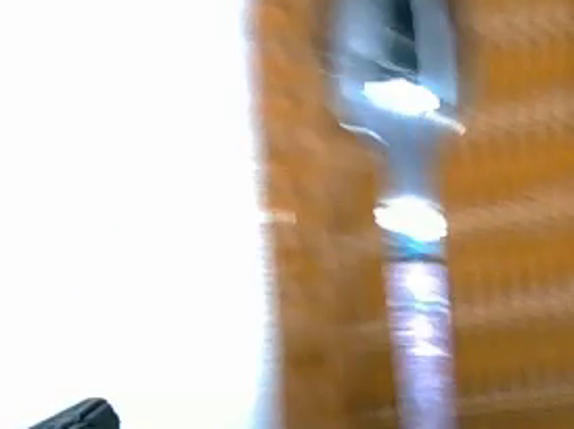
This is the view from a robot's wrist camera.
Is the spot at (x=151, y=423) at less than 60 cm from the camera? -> Yes.
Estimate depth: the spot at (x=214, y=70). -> 28.8 cm.
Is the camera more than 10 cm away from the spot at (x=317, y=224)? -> Yes.
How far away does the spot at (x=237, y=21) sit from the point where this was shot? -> 28.8 cm.
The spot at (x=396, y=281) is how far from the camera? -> 24.5 cm.
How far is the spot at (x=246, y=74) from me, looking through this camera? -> 28.5 cm.
